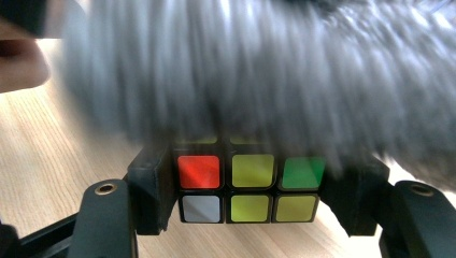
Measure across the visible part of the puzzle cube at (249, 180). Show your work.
Physical span ≈ 5.4 cm
Edge pixels: (177, 180), (322, 180)
Span in pixels = 322 − 177 = 145 px
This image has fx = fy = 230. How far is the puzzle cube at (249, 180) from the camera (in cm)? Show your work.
Depth = focal length × physical span / span in pixels = 230 × 5.4 / 145 = 8.6 cm
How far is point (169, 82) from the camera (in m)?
0.060
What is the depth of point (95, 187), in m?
0.064
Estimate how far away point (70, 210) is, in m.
0.148
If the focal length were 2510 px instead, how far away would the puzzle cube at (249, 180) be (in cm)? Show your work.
Depth = focal length × physical span / span in pixels = 2510 × 5.4 / 145 = 93.5 cm
